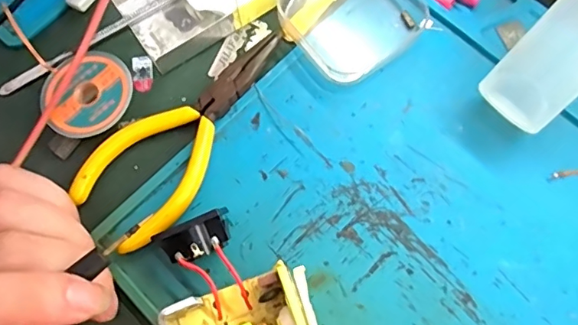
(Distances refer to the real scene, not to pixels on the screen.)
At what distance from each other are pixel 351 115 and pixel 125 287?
136mm

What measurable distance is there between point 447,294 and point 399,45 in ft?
0.415

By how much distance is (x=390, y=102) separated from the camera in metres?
0.256

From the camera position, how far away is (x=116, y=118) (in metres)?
0.248

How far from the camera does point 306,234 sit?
0.236 metres

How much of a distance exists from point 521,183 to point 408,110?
6.3 cm

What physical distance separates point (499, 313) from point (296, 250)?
0.306 feet

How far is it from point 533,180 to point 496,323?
69 millimetres

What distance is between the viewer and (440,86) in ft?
0.839

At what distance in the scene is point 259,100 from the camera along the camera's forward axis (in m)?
0.258

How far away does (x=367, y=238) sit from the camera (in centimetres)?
23.5

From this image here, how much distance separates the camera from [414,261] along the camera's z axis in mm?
232

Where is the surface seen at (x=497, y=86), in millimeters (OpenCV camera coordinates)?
(96, -35, 235)

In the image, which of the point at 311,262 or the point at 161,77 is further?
the point at 161,77

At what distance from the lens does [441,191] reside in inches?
9.52

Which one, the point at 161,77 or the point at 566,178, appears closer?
the point at 566,178

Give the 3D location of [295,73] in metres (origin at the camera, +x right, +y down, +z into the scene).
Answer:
(0.004, -0.046, 0.263)

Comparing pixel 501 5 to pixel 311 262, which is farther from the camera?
pixel 501 5

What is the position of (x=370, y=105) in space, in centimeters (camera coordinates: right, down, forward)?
(4.1, -2.9, 25.7)

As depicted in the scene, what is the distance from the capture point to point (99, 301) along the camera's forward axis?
162mm

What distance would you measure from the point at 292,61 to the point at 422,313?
138 mm
